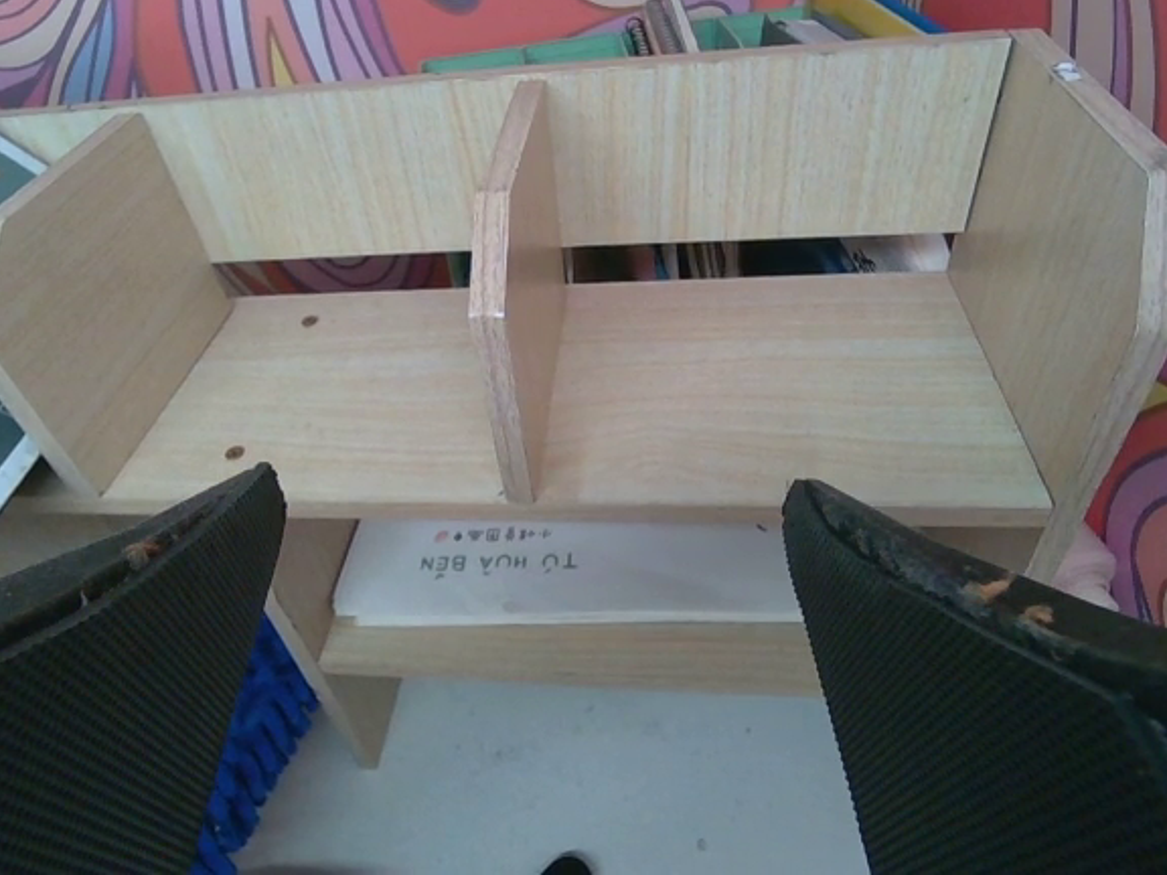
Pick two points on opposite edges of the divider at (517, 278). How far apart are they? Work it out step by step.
Physical size ≈ 16.6 cm
Edge pixels: (517, 86), (517, 501)
Size in pixels = 501 - 86 = 415 px
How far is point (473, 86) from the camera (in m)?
0.335
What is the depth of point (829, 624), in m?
0.128
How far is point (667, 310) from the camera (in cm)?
38.3
